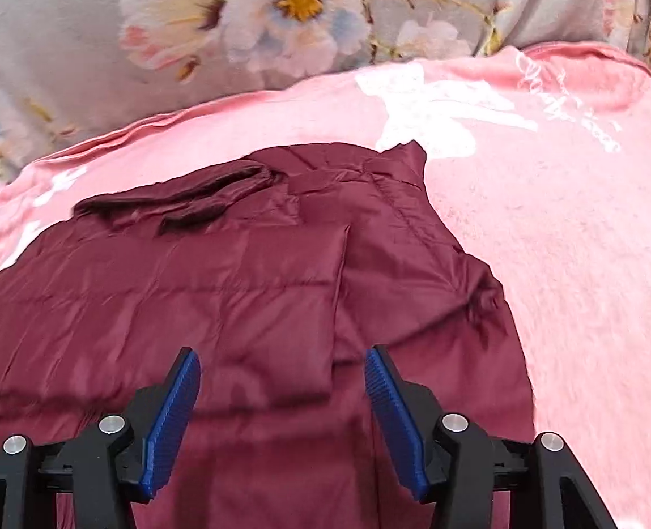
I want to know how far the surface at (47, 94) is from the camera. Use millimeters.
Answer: About 389 mm.
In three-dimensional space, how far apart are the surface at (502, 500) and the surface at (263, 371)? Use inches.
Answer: About 5.3 in.
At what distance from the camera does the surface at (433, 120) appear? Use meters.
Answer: About 0.368 m.
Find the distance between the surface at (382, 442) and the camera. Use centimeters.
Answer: About 14.2 cm.
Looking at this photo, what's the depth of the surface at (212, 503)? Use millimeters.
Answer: About 129 mm.
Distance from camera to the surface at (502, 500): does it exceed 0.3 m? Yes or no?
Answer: No.
